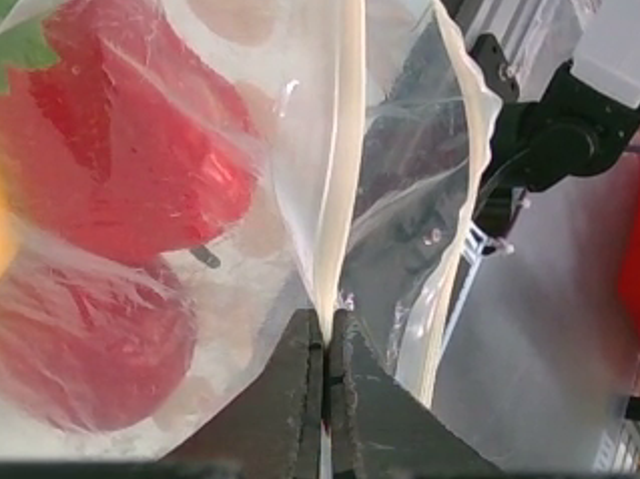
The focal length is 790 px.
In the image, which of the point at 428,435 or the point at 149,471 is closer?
the point at 149,471

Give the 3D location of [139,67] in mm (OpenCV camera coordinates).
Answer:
(-34, -33, 146)

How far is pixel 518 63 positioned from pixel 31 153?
57.1 centimetres

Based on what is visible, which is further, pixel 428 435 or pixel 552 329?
pixel 552 329

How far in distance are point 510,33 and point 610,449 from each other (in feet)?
1.565

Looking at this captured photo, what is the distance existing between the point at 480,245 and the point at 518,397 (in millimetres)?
159

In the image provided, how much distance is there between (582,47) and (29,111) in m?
0.387

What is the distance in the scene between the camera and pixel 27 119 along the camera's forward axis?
0.157 metres

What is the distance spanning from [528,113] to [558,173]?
4.6 centimetres

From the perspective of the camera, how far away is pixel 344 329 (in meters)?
0.132

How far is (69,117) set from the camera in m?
0.153

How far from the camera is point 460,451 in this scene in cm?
8.4

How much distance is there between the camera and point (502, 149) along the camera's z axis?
0.543 m

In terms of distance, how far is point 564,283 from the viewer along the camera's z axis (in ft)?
2.467

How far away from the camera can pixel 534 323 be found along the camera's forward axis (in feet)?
2.327

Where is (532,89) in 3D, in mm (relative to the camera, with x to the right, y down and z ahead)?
(187, -135, 685)

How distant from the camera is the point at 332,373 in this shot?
0.371ft

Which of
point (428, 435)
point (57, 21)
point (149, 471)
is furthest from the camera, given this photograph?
point (57, 21)

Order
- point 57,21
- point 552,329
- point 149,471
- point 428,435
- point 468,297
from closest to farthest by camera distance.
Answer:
point 149,471
point 428,435
point 57,21
point 468,297
point 552,329

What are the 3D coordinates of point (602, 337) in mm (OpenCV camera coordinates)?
(300, 102, 827)

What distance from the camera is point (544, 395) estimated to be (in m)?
0.727

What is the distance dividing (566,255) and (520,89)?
0.182m
